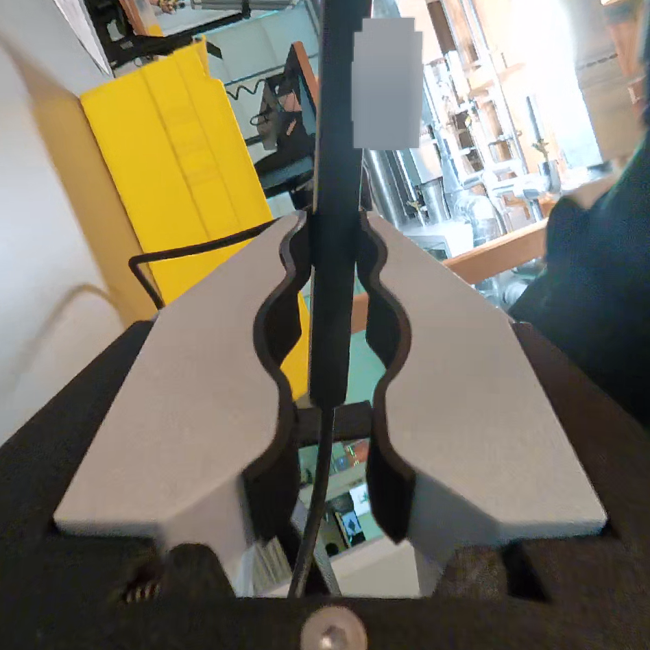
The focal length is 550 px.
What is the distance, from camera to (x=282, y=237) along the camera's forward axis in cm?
11.7

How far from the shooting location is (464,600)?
0.06 metres

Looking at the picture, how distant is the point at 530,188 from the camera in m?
3.30

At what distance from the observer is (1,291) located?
17.1cm

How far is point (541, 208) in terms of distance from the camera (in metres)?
4.04

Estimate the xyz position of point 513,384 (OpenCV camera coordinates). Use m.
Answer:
(0.028, 0.008, 0.083)

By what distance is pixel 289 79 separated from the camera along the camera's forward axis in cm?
192.2

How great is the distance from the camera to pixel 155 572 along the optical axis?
0.213 feet

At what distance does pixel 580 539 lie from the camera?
0.213 feet

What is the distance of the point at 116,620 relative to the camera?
56mm
